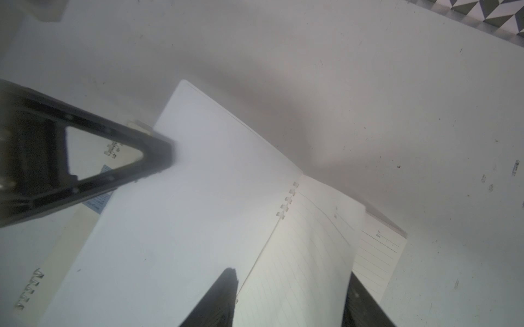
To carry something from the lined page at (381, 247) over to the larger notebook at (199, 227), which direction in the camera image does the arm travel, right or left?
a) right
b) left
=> b)
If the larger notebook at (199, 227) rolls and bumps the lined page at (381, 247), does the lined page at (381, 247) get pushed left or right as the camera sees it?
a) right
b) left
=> a)
